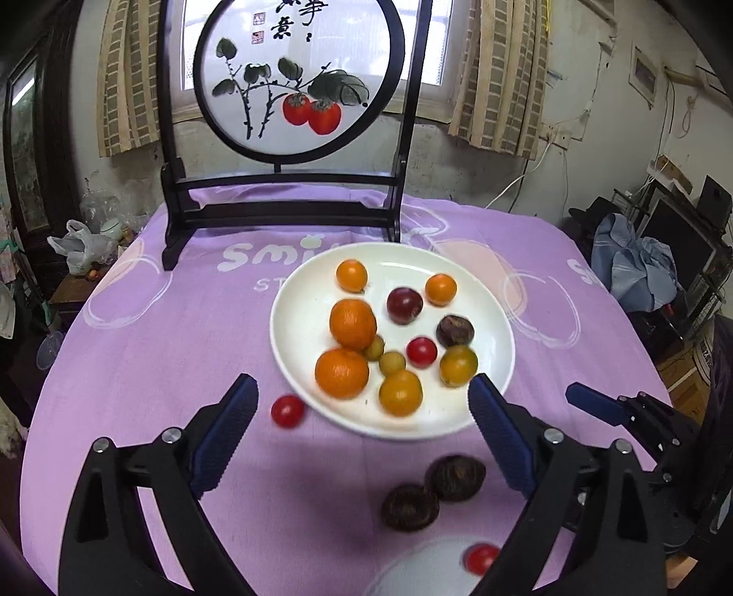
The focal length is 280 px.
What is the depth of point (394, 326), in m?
0.31
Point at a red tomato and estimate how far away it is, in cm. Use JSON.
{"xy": [288, 408], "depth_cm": 21.2}
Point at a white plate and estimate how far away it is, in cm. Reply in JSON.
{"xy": [306, 296], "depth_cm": 31.3}
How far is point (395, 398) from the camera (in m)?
0.21
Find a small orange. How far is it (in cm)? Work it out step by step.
Pixel: (441, 288)
Endpoints: (429, 300), (452, 277)
Size in pixels = √((452 - 429)² + (300 - 277)²) = 33 px
Actual size ≈ 3.9 cm
Distance = focal length · actual size / size in pixels = 280 · 3.9 / 33 = 33.1 cm
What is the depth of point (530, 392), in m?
0.26
